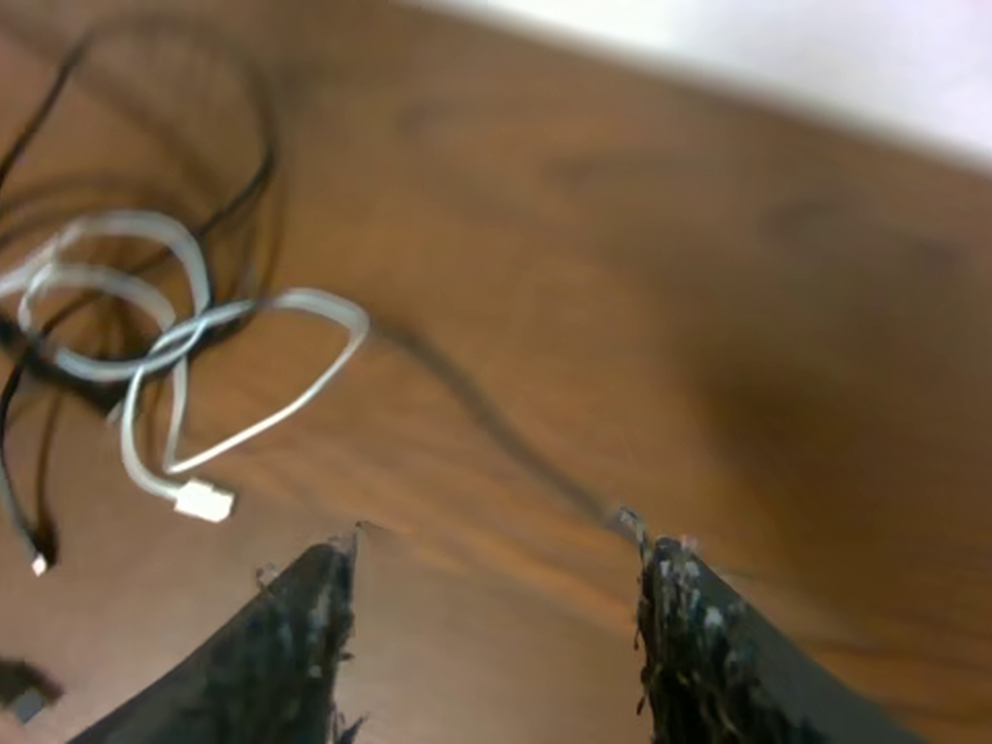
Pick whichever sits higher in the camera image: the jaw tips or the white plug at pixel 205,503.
the white plug at pixel 205,503
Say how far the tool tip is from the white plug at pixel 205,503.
29.2 centimeters
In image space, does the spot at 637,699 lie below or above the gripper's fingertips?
below
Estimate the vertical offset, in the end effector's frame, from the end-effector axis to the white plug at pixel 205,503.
down 13.6 centimeters
